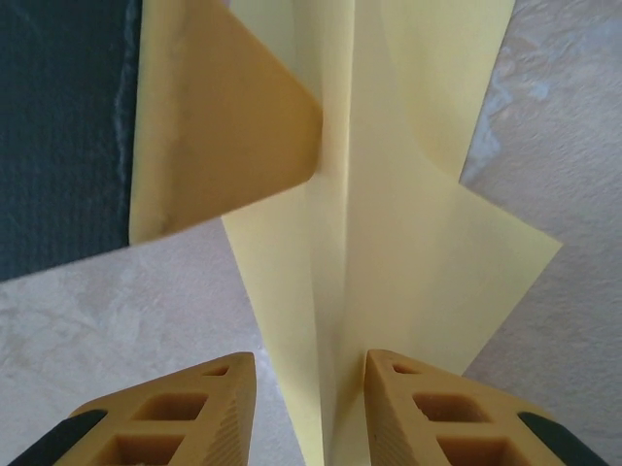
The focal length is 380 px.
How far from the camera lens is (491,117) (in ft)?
0.319

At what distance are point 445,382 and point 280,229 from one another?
0.070m

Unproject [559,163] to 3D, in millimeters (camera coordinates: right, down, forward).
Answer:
(59, -16, 90)

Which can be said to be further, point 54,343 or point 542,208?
point 54,343

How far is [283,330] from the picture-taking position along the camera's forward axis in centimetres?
12.3

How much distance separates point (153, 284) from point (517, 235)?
129mm

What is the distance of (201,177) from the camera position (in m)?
0.052

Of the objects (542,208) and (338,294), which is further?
(338,294)

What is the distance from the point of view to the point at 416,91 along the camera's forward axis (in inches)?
4.10

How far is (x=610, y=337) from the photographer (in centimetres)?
8.3

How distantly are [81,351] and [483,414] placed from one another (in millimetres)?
172

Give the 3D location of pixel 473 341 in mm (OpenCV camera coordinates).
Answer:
(42, 28, 96)

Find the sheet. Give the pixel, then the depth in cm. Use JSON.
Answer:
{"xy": [389, 252], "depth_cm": 10.6}

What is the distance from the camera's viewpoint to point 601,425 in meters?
0.083

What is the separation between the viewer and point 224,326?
0.134 m

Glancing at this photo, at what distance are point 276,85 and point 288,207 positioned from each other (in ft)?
0.217

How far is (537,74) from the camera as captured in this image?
0.304ft

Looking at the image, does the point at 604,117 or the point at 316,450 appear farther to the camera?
the point at 316,450
